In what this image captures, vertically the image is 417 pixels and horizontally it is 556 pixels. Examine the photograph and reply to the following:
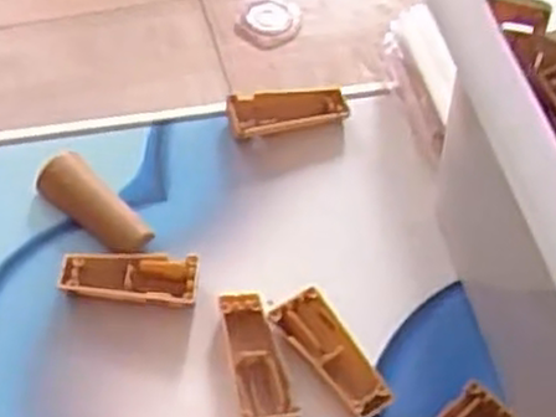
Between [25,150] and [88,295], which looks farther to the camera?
[25,150]

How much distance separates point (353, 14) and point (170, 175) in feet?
2.837

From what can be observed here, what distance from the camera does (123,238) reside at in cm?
33.6

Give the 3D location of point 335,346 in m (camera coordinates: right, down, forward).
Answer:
(0.020, 0.049, 0.322)

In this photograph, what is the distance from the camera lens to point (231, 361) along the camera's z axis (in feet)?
1.036

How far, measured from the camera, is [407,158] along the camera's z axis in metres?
0.374

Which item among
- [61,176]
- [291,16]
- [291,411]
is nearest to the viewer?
[291,411]

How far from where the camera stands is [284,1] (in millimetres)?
1180

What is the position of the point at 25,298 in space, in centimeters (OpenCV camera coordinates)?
(-9.1, 3.3, 32.5)

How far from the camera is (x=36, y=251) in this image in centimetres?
34.1

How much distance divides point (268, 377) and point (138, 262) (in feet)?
0.209

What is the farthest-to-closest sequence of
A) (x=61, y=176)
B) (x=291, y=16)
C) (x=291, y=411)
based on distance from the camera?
(x=291, y=16) > (x=61, y=176) > (x=291, y=411)

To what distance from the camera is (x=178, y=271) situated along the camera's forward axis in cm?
32.7

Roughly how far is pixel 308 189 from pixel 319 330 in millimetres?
71

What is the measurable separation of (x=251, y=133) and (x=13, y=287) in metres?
0.115

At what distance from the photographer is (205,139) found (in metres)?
0.379

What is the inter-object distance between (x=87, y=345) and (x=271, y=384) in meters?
0.066

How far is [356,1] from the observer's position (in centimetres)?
119.6

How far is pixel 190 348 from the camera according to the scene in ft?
1.042

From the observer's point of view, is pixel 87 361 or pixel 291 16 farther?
pixel 291 16

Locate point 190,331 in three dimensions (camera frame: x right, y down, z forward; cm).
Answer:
(-3.1, 4.4, 32.0)

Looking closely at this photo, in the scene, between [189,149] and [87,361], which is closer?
[87,361]

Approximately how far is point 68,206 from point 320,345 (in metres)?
0.109
